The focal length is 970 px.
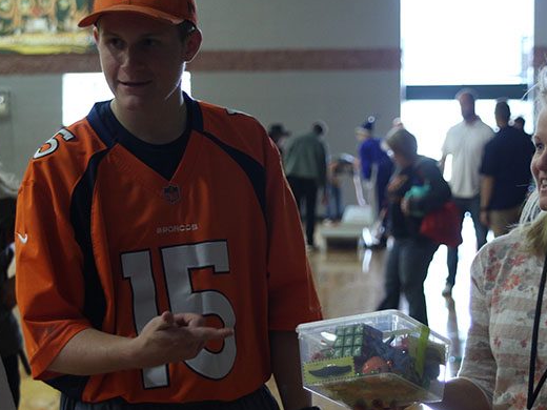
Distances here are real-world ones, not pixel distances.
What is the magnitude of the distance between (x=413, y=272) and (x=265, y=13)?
12.3m

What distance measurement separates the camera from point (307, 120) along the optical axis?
1844 centimetres

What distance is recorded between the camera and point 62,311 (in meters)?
1.78

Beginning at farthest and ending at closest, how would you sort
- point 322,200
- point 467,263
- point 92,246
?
point 322,200
point 467,263
point 92,246

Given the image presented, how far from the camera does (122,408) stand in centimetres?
182

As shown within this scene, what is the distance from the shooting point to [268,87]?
60.4ft

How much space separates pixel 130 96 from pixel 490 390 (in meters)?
0.98

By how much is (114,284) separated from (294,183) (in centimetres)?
1274

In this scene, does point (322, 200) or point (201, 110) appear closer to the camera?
point (201, 110)

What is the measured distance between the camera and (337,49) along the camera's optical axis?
18355mm

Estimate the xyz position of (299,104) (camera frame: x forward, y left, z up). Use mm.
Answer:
(18439, -485, 1901)

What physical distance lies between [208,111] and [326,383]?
0.64 meters

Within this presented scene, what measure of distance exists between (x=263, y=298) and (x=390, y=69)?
659 inches

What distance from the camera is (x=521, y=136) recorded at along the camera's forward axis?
28.7 ft

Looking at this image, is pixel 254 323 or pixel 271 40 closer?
pixel 254 323

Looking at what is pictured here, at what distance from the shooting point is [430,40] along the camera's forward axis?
18.8 m

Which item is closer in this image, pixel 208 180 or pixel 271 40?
pixel 208 180

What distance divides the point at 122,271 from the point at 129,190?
16cm

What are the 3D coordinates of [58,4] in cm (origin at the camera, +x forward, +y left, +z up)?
(1858, 413, 385)

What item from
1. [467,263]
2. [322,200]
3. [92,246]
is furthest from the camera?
[322,200]

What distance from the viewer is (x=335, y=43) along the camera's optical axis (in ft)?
60.2

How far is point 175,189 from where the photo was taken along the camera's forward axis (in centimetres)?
190

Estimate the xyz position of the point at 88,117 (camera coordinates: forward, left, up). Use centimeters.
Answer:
(199, 38, 18)
